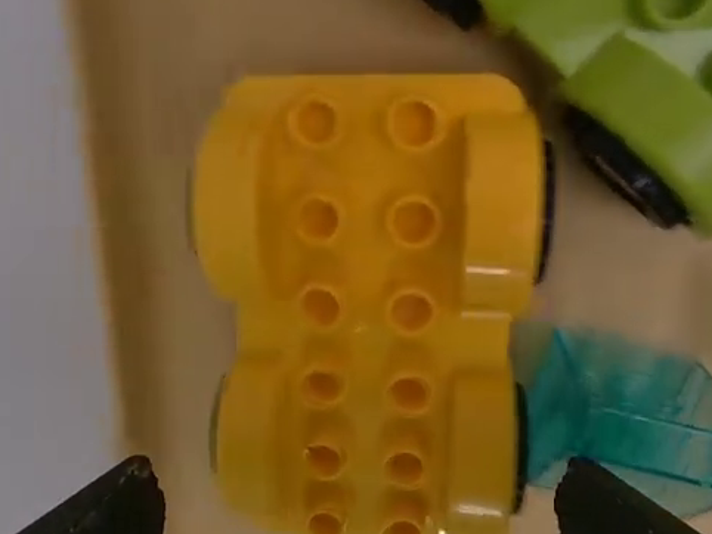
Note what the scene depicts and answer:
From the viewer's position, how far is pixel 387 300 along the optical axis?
0.338 feet

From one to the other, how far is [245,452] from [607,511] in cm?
6.3

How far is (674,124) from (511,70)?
0.04 m

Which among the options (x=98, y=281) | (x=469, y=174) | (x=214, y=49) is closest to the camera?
(x=469, y=174)

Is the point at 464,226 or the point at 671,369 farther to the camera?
the point at 671,369

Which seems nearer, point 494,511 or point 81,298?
point 494,511

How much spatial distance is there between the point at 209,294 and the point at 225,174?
0.05 meters

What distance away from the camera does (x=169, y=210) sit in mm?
132

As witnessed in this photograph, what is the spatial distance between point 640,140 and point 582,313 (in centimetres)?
4.9

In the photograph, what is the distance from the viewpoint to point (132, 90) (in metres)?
0.12

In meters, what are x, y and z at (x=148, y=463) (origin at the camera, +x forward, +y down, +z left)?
(0.090, 0.031, 0.033)

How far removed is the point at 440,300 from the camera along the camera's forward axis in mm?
104

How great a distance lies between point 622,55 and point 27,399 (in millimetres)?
161

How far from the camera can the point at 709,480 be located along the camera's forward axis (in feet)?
0.36

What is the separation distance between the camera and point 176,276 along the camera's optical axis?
0.14 meters

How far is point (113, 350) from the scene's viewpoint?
0.14m

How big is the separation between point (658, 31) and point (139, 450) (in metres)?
0.15

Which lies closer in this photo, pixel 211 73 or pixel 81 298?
pixel 211 73

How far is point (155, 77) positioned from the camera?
0.12 meters

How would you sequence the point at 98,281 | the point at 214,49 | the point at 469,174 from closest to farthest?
the point at 469,174 < the point at 214,49 < the point at 98,281

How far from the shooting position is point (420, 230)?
0.10 meters

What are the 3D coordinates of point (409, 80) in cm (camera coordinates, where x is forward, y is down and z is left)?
(10.0, -3.2, -0.9)

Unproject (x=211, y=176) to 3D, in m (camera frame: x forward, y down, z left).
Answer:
(0.098, -0.015, 0.024)
